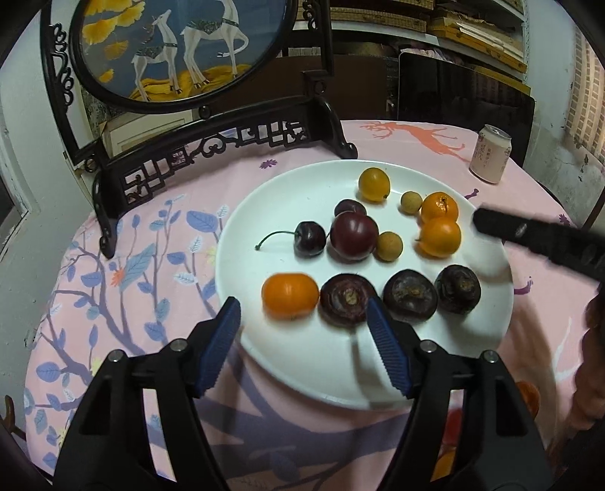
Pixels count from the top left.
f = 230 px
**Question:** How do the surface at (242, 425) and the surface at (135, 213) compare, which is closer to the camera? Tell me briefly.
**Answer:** The surface at (242, 425).

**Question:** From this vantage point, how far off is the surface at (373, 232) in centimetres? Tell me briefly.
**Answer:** That's 18.0 cm.

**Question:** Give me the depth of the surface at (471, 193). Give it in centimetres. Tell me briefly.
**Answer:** Close to 26.7 cm.

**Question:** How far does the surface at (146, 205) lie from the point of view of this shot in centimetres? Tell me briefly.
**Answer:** 28.2 cm from the camera.

